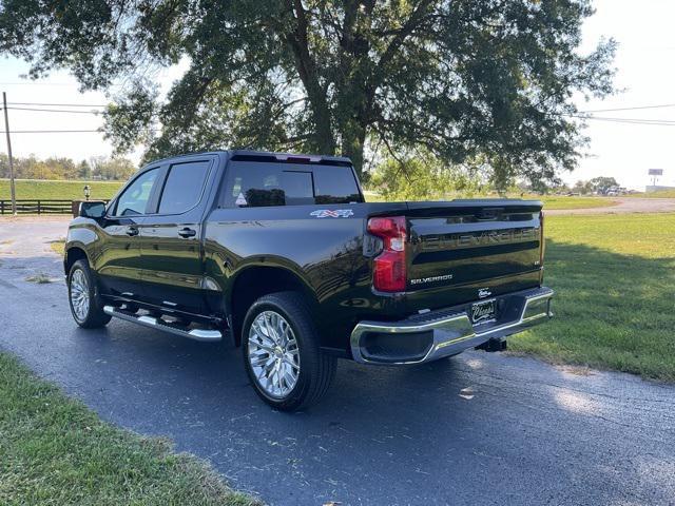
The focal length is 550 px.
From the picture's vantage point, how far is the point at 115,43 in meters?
14.6

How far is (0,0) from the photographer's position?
1266 centimetres

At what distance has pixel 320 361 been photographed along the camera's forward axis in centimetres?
392

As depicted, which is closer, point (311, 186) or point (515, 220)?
point (515, 220)

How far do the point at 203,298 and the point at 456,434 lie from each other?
7.96ft

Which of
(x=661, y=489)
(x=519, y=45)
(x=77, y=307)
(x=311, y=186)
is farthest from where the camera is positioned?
(x=519, y=45)

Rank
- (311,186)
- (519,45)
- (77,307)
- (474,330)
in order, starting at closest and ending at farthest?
(474,330), (311,186), (77,307), (519,45)

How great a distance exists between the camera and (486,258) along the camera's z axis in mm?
4086

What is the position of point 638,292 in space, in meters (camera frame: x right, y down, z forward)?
(4.74, 0.62, 8.62)

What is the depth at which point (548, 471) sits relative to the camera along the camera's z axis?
3234 millimetres

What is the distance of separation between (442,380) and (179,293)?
2.53m

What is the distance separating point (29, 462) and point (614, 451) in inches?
141

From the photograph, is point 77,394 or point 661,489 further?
point 77,394

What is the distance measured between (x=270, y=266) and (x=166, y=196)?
71.2 inches

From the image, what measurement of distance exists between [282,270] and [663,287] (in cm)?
763

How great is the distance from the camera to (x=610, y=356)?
17.5 feet

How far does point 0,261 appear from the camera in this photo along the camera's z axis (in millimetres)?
13195

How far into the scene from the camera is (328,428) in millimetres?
3896

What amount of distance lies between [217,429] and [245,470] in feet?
2.13

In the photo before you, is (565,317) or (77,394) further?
(565,317)

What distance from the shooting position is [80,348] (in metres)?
5.82

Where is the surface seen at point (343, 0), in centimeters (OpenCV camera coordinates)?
(14, -600, 1301)

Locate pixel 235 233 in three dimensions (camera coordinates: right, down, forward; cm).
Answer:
(-81, -16, 438)
